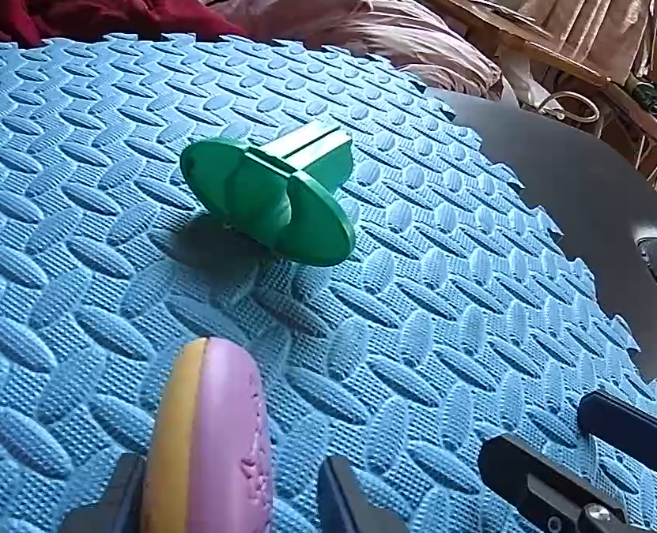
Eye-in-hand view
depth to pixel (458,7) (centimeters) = 89
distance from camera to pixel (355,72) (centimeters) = 38
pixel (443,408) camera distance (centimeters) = 17
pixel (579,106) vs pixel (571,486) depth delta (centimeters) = 91
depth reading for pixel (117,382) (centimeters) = 13
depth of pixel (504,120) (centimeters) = 46
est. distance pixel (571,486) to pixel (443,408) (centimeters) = 6
